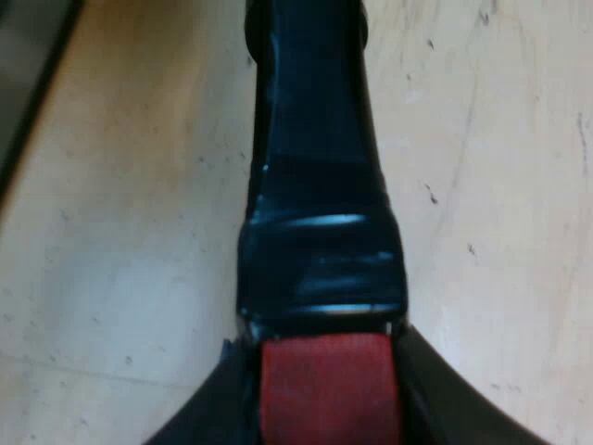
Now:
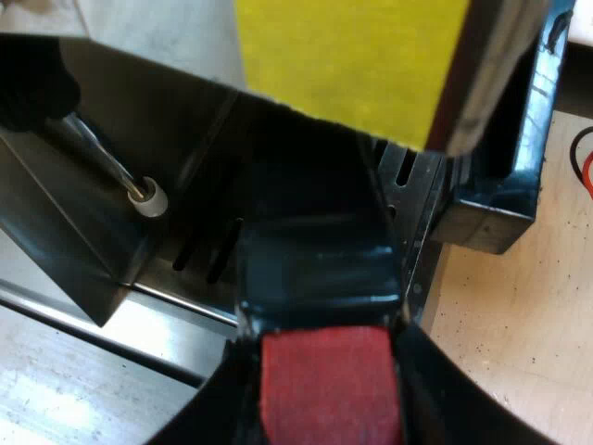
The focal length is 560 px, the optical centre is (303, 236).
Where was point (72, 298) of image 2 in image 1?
out of view
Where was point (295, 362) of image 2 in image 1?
moved
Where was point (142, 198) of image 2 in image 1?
out of view
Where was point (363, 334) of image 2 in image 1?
moved
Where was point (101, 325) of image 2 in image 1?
out of view
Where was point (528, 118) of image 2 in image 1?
out of view
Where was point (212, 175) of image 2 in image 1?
out of view
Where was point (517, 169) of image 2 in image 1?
out of view
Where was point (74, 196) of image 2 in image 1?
out of view
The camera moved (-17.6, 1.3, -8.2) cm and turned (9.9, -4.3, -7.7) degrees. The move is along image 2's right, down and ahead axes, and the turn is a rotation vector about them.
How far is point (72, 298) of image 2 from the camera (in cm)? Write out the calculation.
Same point in image 1: out of view, so can't triangulate
Estimated depth ≈ 20.9 cm
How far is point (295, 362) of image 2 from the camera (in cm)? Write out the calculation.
Same point in image 1: it moved, so can't triangulate
Estimated depth ≈ 8.3 cm
